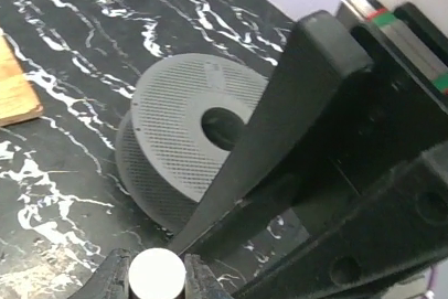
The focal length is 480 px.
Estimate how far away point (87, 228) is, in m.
0.455
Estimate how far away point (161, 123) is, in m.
0.458
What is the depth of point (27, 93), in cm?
48.9
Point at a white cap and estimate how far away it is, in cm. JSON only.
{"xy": [158, 269], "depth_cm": 13.0}
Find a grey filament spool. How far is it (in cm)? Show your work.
Location: (198, 93)
Endpoints: (133, 200), (219, 57)
Size in the image = sqrt((219 - 133)^2 + (200 - 57)^2) = 167 px
Actual size ≈ 18.6 cm
Depth = focal length * actual size / size in the image = 480 * 18.6 / 167 = 53.5 cm
